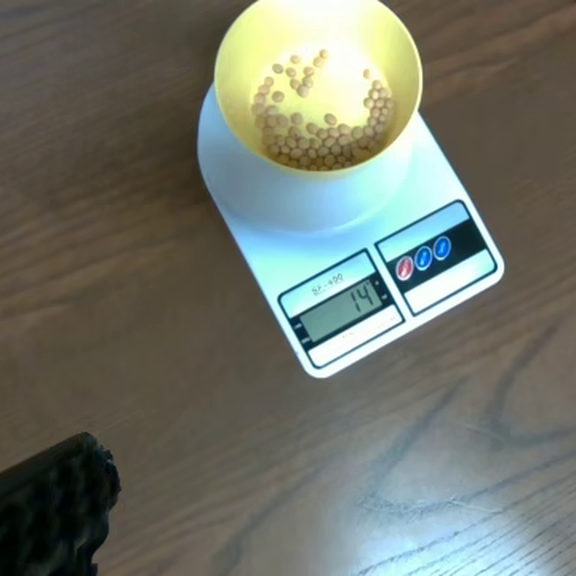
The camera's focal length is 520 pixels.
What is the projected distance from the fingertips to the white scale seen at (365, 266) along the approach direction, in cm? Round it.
About 24 cm.

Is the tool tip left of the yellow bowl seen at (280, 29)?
nope

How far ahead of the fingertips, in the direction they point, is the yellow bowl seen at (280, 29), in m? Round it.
About 0.29 m, forward only.

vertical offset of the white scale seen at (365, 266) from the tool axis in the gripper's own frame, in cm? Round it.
The gripper should go 7 cm down.

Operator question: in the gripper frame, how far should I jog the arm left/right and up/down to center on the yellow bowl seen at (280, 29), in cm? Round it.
It's 5 cm left and 8 cm up in the gripper's frame.

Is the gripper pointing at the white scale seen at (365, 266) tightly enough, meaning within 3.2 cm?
nope

